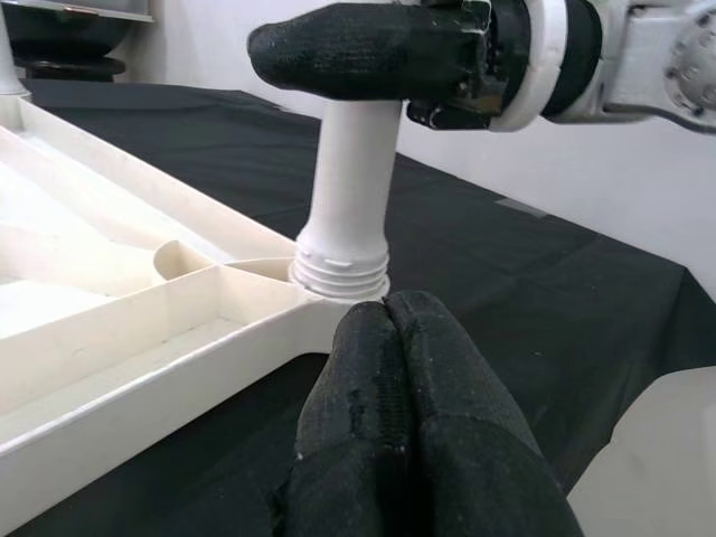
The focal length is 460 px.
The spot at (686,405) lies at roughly 51.1 centimeters from the camera.
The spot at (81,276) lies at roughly 25.4 centimeters from the camera.
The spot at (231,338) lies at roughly 19.1 centimeters from the camera.
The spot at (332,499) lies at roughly 5.6 centimeters from the camera.
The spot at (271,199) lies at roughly 45.6 centimeters from the camera.
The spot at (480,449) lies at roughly 5.7 centimeters from the camera.
